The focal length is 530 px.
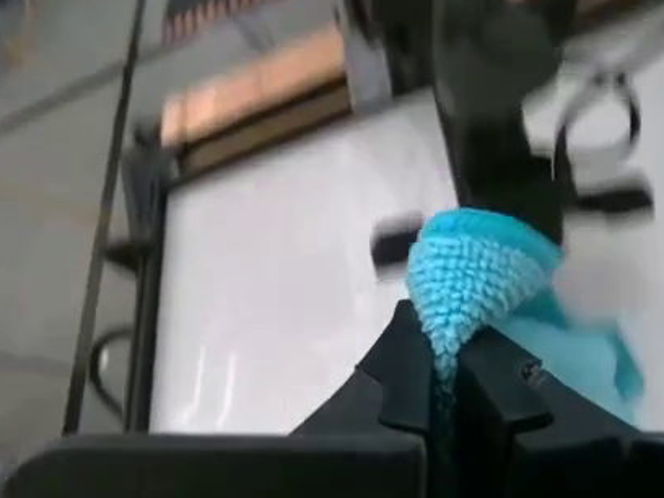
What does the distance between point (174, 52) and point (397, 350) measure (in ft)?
9.07

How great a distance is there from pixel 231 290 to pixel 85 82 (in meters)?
2.64

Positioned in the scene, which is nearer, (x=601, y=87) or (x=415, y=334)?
(x=415, y=334)

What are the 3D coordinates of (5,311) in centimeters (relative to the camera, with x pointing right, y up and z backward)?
(-130.2, -25.1, -225.4)

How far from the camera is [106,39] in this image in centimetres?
291.3

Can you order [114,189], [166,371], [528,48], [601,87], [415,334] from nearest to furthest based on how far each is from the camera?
1. [415,334]
2. [528,48]
3. [601,87]
4. [166,371]
5. [114,189]

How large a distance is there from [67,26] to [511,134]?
3.53 m

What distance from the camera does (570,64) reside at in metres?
0.52

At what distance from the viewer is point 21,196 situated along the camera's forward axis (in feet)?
8.51

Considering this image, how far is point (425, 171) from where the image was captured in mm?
549

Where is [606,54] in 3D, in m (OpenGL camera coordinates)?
(0.278, 0.197, -0.502)

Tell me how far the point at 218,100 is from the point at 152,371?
375mm

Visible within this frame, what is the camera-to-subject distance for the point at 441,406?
80 millimetres

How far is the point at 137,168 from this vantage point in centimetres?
79.7

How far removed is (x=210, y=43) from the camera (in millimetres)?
2458

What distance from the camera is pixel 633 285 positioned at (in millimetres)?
404

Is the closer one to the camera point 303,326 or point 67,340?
point 303,326

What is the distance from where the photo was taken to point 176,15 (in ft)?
8.92

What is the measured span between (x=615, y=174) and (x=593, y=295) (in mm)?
116

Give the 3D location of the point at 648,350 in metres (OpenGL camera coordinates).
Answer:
(0.243, -0.078, -0.380)

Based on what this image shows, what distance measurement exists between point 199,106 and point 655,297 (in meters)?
0.63

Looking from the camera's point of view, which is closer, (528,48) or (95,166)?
(528,48)

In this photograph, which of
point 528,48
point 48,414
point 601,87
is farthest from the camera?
point 48,414
